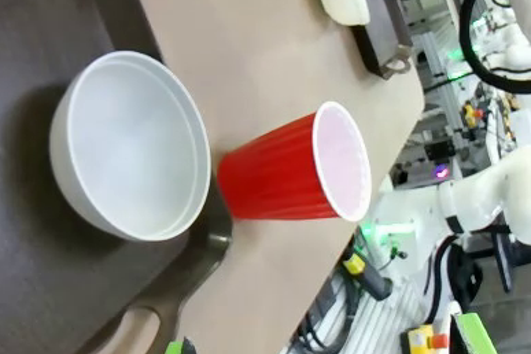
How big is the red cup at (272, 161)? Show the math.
Actual size ~ 12.7 cm
Endpoints: (221, 161), (368, 161)
Size in the image = 368 - 221 = 147 px
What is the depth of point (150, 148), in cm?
31.5
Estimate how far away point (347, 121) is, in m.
0.42
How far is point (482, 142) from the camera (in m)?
2.32
